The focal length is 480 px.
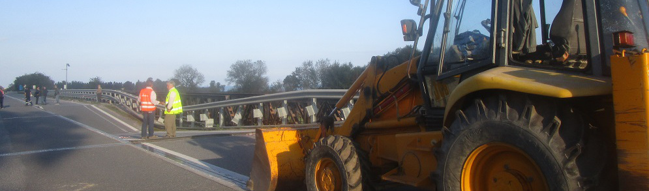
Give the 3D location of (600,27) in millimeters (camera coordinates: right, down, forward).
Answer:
(1707, -420, 2967)

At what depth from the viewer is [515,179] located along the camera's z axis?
3.04 metres

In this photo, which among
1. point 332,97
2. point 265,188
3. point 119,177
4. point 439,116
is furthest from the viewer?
point 332,97

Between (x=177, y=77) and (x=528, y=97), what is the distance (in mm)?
49925

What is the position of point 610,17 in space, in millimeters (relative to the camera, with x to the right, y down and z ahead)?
(1763, -483, 2959)

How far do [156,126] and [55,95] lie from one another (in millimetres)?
23813

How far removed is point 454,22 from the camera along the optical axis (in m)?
4.18

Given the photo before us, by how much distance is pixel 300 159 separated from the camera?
5.79 metres

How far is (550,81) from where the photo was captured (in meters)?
2.89

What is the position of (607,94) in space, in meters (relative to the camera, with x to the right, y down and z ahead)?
(1.57, -0.01, 2.65)

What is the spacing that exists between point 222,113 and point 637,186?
15.8 m

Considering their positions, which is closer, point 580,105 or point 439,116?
point 580,105

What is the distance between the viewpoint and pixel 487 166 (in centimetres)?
327

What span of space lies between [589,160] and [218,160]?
255 inches

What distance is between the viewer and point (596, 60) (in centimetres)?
295

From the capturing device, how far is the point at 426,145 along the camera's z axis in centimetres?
401

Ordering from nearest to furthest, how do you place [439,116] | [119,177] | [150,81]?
1. [439,116]
2. [119,177]
3. [150,81]

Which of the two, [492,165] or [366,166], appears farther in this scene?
[366,166]

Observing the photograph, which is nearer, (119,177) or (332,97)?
(119,177)

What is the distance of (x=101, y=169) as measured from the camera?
7523 millimetres

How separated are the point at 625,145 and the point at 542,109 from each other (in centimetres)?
51

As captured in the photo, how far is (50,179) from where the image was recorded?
6.75m

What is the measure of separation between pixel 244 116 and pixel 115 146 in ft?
22.5
